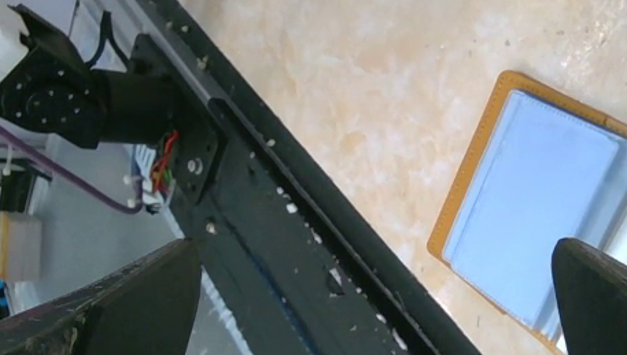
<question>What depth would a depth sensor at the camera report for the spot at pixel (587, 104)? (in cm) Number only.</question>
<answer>24.6</answer>
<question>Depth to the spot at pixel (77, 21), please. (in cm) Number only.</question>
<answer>77.3</answer>
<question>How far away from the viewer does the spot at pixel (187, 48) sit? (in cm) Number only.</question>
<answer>55.8</answer>
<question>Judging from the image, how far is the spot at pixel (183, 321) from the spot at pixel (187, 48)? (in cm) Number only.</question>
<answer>45.2</answer>
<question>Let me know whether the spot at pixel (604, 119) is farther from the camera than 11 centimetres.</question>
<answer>Yes</answer>
